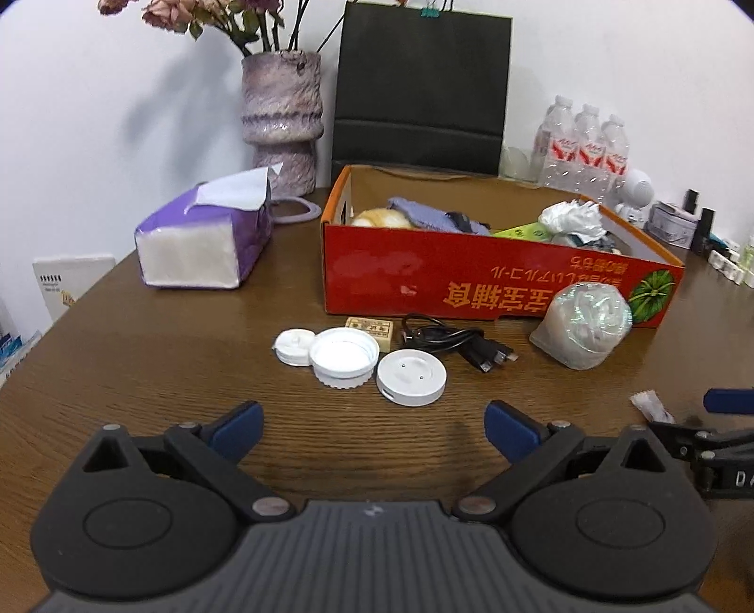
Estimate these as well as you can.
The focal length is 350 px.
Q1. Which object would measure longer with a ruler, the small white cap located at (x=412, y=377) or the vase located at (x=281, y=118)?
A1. the vase

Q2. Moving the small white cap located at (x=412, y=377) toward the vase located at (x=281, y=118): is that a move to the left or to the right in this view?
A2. left

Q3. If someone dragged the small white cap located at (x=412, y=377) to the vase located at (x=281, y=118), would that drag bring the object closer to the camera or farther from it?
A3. farther

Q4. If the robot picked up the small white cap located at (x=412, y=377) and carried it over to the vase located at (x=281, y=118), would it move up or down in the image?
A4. up

